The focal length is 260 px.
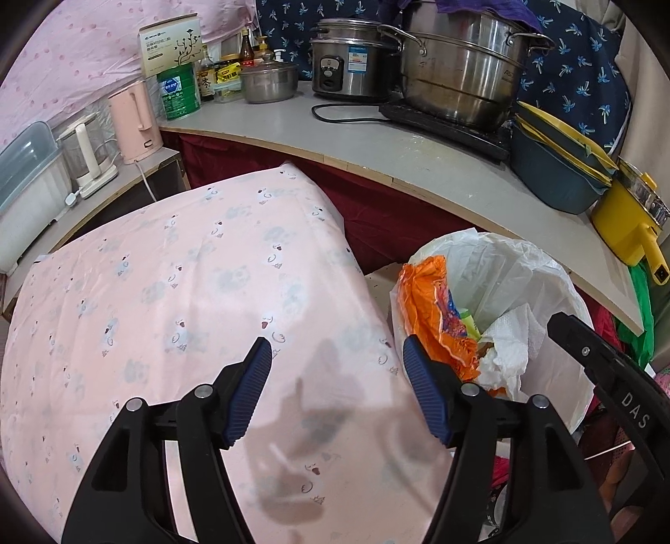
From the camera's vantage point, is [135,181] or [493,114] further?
[135,181]

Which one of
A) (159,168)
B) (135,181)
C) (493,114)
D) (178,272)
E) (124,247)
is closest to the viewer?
(178,272)

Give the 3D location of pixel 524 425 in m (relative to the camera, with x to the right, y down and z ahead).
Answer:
(0.060, 0.049, 0.055)

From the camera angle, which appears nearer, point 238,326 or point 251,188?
point 238,326

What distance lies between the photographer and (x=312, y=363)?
0.196m

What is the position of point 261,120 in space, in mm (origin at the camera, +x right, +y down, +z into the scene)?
(-172, -348, 502)

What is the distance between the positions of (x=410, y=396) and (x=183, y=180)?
75.6 centimetres

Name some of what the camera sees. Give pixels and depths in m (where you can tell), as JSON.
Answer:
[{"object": "white box", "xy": [172, 44]}, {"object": "green tin", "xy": [180, 94], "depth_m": 0.563}]

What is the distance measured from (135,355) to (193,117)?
73.5 cm

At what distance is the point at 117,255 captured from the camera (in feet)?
0.893

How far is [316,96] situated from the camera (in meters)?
0.664

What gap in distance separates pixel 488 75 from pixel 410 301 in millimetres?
467

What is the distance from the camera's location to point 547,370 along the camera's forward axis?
0.233 metres

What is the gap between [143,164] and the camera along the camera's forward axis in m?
0.535

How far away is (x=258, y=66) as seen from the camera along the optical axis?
554 millimetres

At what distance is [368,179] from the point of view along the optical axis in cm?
36.8

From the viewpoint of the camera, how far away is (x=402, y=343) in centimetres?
19.1

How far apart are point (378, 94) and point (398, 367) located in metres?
0.707
